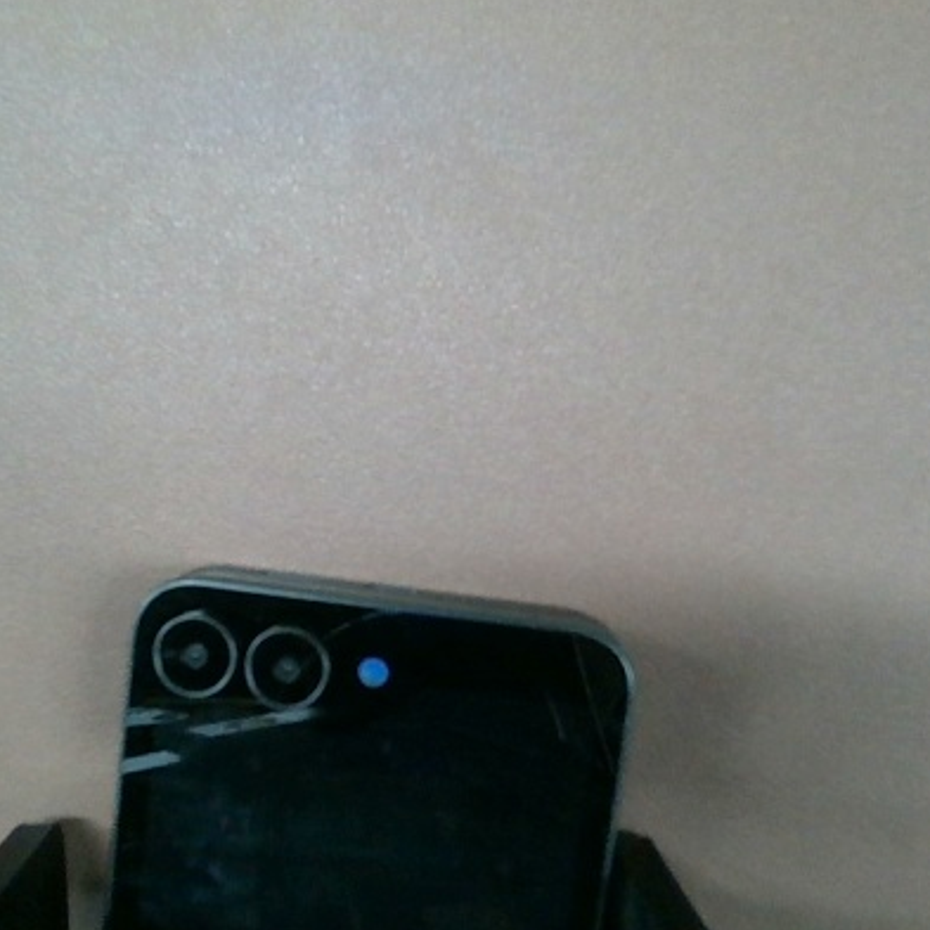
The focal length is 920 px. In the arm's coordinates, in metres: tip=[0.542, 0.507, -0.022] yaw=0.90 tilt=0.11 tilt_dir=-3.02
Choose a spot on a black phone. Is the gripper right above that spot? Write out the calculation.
Black phone: pixel (367, 775)
Spot straight below the gripper: (343, 852)
Error right in the picture: about 0.009 m
Error up in the picture: about 0.026 m
Picture right, in the arm's axes = (cos(yaw), sin(yaw)) = (cos(0.90), sin(0.90)) = (0.622, 0.783)
Picture up, in the arm's axes = (-sin(yaw), cos(yaw)) = (-0.783, 0.622)
Move = error right * picture right + error up * picture up = 0.009 * (0.622, 0.783) + 0.026 * (-0.783, 0.622) = (-0.015, 0.023) m
Target = tip + move = (0.542, 0.507) + (-0.015, 0.023) = (0.527, 0.530) m
Length of the move = sqrt((-0.015)^2 + 0.023^2) = 0.027 m
Lined up (within 0.02 m)? 0.027 >= 0.02, so no
